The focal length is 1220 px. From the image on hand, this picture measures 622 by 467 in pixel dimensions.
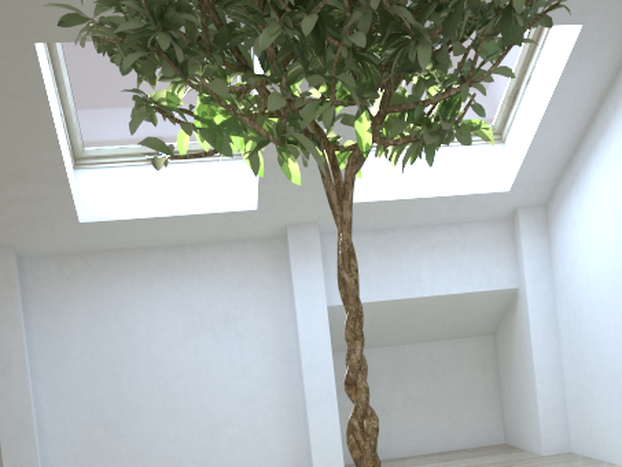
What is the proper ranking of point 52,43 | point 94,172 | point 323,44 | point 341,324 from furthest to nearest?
1. point 341,324
2. point 94,172
3. point 52,43
4. point 323,44

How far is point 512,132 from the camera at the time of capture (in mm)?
7845

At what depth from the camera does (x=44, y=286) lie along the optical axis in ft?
26.5

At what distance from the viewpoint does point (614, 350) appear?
284 inches

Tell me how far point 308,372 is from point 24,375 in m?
1.72

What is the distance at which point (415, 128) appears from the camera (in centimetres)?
211

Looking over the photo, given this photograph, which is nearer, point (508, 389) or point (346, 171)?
point (346, 171)

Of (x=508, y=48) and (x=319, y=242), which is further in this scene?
(x=319, y=242)

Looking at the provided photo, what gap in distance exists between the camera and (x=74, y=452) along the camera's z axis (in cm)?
800

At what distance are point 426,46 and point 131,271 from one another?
6.39 m

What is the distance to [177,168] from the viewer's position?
783 cm

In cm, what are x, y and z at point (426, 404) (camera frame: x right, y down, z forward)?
(85, 128, 911)

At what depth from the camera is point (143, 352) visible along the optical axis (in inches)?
319

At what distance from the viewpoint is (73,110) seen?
732 centimetres

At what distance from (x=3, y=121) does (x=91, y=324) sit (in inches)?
72.4

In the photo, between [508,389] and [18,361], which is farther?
[508,389]

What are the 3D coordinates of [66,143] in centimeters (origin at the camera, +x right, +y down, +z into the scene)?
(-137, -50, 743)

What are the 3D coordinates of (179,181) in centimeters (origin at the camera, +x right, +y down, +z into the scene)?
(-79, -30, 782)

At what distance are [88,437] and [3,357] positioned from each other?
716 mm

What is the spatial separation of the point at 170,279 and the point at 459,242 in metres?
1.92

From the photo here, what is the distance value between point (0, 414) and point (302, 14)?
6410 mm

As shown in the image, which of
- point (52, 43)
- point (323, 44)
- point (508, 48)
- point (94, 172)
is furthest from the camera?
point (94, 172)

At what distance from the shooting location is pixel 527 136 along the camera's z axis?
7.52 metres
